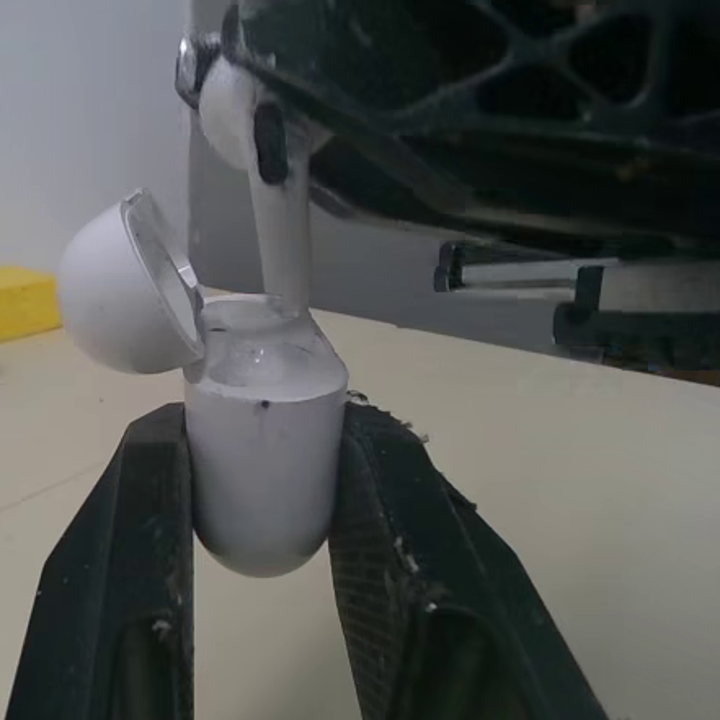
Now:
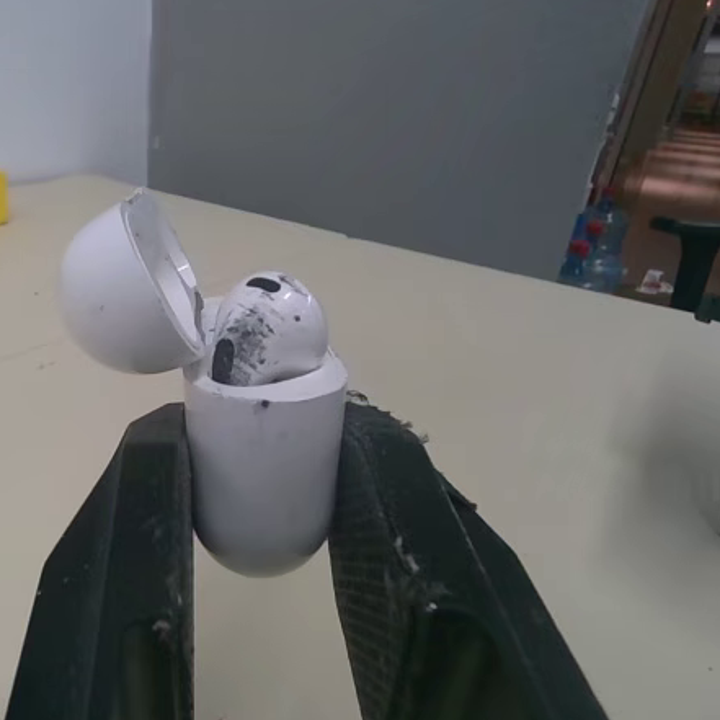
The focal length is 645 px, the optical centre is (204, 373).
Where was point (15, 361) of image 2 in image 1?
[88, 473]
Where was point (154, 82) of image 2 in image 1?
[193, 181]
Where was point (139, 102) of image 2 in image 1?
[179, 200]
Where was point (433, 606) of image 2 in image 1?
on the gripper
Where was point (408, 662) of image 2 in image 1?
on the gripper
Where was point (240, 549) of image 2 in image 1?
on the gripper
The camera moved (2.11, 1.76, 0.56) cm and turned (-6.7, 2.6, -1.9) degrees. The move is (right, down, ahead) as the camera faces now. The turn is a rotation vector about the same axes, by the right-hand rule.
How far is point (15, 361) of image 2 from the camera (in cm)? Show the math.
In image 1: (88, 473)
Lens distortion: small
Without the rotation = (88, 473) rotated by (6.7, -2.6, 1.9) degrees = (57, 393)
Parallax in x = 57 - 15 = 42 px
Pixels from centre = 57 - 204 = -147 px
Depth = (focal length * move right - pixels from centre * move ahead) / parallax = (645 * 2.11 - (-147) * 0.56) / 42 = (1360.95 - (-82.32)) / 42 = 1443.27 / 42 = 34.4 cm
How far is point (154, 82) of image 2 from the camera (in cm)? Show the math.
In image 1: (193, 181)
Lens distortion: small
Without the rotation = (193, 181) rotated by (6.7, -2.6, 1.9) degrees = (170, 94)
Parallax in x = 170 - 154 = 16 px
Pixels from centre = 170 - 204 = -34 px
Depth = (focal length * move right - pixels from centre * move ahead) / parallax = (645 * 2.11 - (-34) * 0.56) / 16 = (1360.95 - (-19.04)) / 16 = 1379.99 / 16 = 86.2 cm
